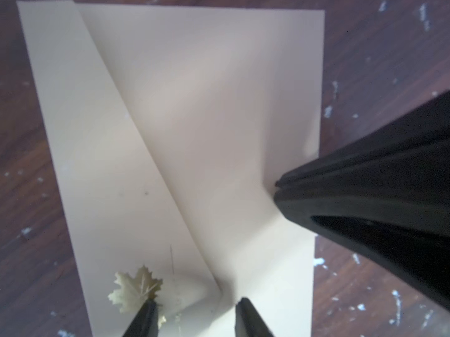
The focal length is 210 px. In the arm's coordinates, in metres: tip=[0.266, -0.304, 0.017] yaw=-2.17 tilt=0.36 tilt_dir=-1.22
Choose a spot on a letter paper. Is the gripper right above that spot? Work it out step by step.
Letter paper: pixel (196, 335)
Where the gripper would land: (194, 290)
Offset right in the image: about 0.001 m
Offset up in the image: about -0.025 m
Image right, in the arm's axes = (cos(yaw), sin(yaw)) = (cos(-2.17), sin(-2.17)) = (-0.564, -0.826)
Image up, in the arm's axes = (-sin(yaw), cos(yaw)) = (0.826, -0.564)
Move = offset right * image right + offset up * image up = 0.001 * (-0.564, -0.826) + (-0.025) * (0.826, -0.564) = (-0.021, 0.013) m
Target = tip + move = (0.266, -0.304) + (-0.021, 0.013) = (0.245, -0.291) m
Length of the move = sqrt((-0.021)^2 + 0.013^2) = 0.025 m
Lined up (within 0.02 m)? 0.025 >= 0.02, so no
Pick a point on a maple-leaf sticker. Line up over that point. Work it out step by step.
Maple-leaf sticker: pixel (137, 289)
Where the gripper would land: (194, 290)
Offset right in the image: about -0.025 m
Offset up in the image: about 0.003 m
Image right, in the arm's axes = (cos(yaw), sin(yaw)) = (cos(-2.17), sin(-2.17)) = (-0.564, -0.826)
Image up, in the arm's axes = (-sin(yaw), cos(yaw)) = (0.826, -0.564)
Move = offset right * image right + offset up * image up = -0.025 * (-0.564, -0.826) + 0.003 * (0.826, -0.564) = (0.017, 0.019) m
Target = tip + move = (0.266, -0.304) + (0.017, 0.019) = (0.283, -0.285) m
Length of the move = sqrt(0.017^2 + 0.019^2) = 0.025 m
Lined up before the move (within 0.02 m)? 0.025 >= 0.02, so no
